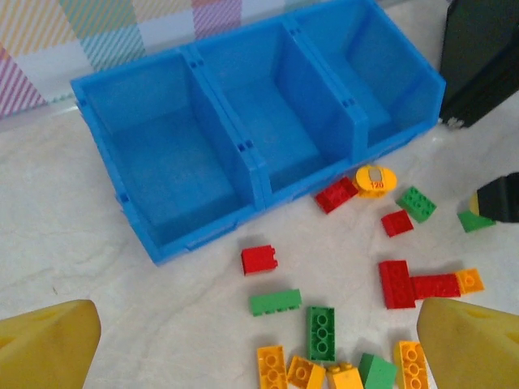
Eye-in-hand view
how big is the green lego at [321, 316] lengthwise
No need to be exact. Approx. 6cm.
